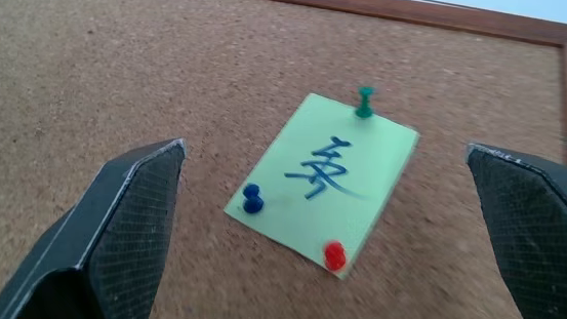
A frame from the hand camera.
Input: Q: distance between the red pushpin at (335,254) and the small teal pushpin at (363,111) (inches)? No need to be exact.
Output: Close to 3 inches.
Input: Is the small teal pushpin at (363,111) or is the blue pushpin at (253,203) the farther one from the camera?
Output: The small teal pushpin is deeper.
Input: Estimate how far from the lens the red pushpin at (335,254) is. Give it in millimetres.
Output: Approximately 141 millimetres.
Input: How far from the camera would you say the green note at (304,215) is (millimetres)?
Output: Maybe 153 millimetres.
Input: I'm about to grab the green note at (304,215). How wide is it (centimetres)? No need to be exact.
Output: About 5 centimetres, judging by the image.
